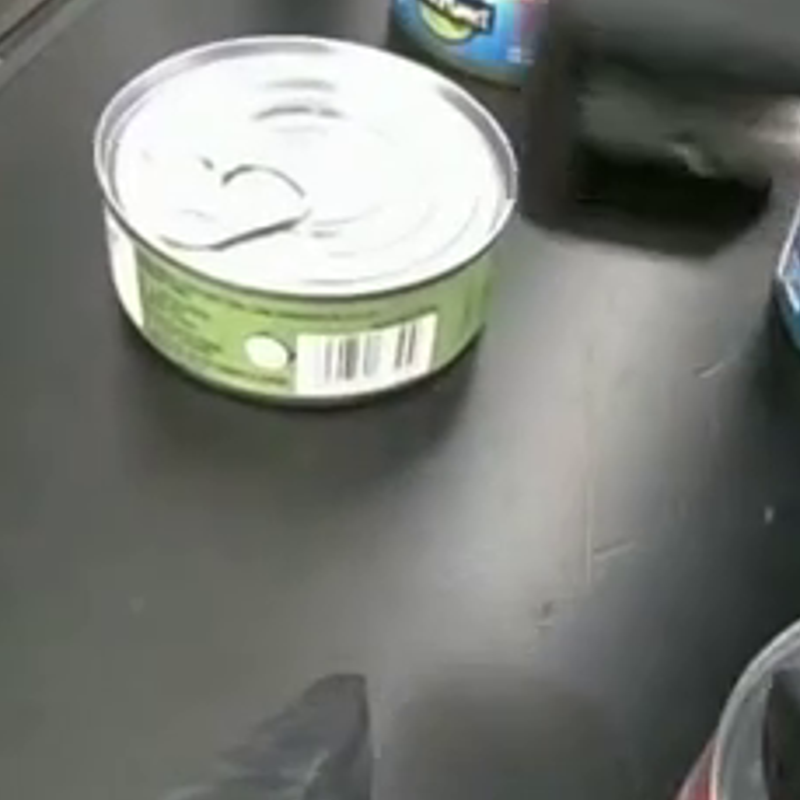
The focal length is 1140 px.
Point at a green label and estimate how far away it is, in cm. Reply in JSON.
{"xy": [270, 344], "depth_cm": 21.9}
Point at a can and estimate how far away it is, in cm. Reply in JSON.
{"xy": [302, 162], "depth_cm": 23.4}
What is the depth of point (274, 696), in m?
0.198
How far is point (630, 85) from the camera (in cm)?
12.4
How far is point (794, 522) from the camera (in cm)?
23.9
